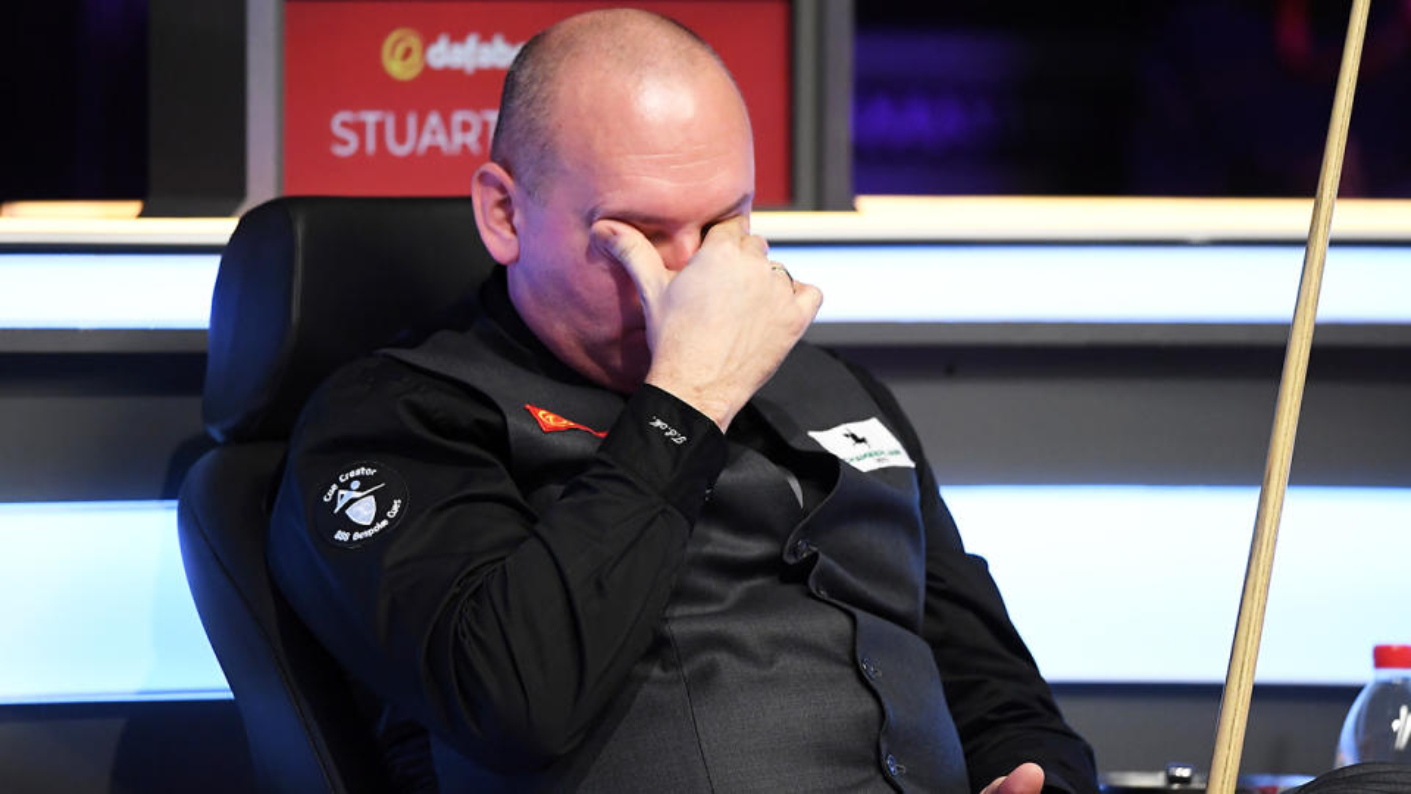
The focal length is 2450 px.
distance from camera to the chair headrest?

Roughly 1.75 meters

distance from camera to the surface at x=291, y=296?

Roughly 1.72 meters

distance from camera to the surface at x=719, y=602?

Roughly 1.65 meters

